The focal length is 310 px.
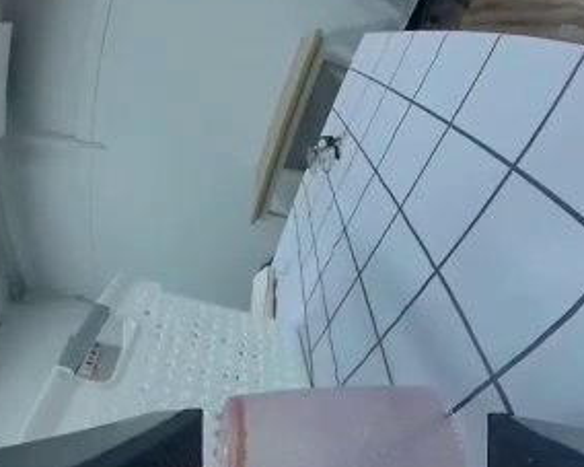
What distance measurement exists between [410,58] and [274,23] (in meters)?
2.25

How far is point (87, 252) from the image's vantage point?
2902mm

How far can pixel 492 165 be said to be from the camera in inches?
5.42

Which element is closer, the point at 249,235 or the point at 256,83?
the point at 256,83

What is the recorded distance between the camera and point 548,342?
0.09m

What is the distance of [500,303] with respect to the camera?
0.11 m

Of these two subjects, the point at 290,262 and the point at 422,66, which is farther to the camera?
the point at 290,262

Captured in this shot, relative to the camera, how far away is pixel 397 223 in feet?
0.71

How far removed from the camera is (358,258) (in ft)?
0.86

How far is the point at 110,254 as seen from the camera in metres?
2.93

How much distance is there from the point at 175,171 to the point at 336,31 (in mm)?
1663

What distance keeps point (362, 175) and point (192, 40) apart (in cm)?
237.2

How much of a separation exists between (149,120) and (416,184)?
2.62m

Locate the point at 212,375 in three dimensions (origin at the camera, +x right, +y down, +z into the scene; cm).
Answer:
(-7.2, 12.2, 25.4)

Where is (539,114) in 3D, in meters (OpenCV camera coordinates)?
(0.111, -0.058, 0.113)

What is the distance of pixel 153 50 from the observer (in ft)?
6.88

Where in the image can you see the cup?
(334, 465)

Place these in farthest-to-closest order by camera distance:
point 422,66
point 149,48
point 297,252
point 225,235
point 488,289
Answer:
point 225,235, point 149,48, point 297,252, point 422,66, point 488,289
